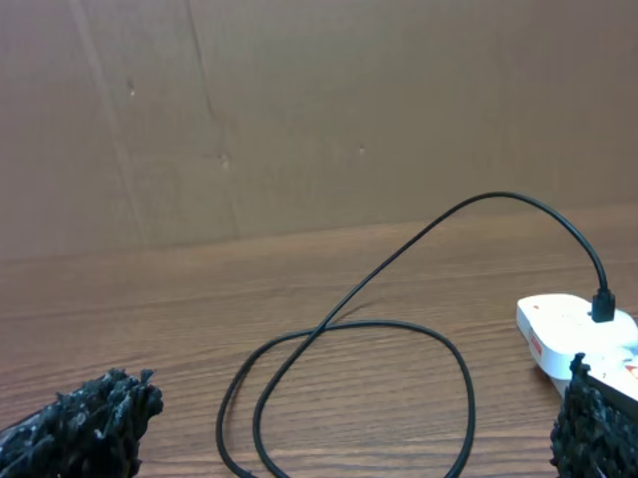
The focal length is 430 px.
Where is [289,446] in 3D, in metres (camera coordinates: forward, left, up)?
(0.308, 0.021, -0.147)

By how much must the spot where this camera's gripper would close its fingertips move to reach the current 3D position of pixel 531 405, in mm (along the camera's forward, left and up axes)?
(209, -148, -88)

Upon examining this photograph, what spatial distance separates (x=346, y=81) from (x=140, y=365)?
1.339 ft

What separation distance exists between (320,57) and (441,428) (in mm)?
453

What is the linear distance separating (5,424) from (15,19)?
18.94 inches

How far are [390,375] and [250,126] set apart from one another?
390 millimetres

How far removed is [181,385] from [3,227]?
488 mm

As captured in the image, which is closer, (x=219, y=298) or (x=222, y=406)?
(x=222, y=406)

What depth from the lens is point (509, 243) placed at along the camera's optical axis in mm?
522

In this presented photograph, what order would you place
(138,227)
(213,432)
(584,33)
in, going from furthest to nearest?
1. (138,227)
2. (584,33)
3. (213,432)

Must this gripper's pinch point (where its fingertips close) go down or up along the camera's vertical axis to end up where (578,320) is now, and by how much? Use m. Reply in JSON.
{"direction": "down", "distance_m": 0.024}

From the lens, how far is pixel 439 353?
0.368 m

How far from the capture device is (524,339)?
0.366m

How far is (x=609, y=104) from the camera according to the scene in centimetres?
53.6

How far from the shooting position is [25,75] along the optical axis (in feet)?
1.944

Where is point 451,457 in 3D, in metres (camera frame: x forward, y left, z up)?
(0.278, -0.088, -0.145)

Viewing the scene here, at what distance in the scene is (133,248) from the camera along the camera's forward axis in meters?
0.683

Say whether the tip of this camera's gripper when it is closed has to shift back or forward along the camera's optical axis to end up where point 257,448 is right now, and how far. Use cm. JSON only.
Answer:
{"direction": "forward", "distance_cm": 21.5}

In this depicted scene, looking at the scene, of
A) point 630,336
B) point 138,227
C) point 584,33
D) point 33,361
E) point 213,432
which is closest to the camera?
point 630,336

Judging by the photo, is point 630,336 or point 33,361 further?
point 33,361

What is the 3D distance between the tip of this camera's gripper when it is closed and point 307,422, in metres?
0.253

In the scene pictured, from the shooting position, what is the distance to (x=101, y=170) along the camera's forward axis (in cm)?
64.0

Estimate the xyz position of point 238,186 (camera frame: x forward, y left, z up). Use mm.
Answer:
(633, 114, 76)

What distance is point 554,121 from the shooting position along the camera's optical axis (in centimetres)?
55.3

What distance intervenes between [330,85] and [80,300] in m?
0.415

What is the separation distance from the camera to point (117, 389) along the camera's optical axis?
89 mm

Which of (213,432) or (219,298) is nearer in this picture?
(213,432)
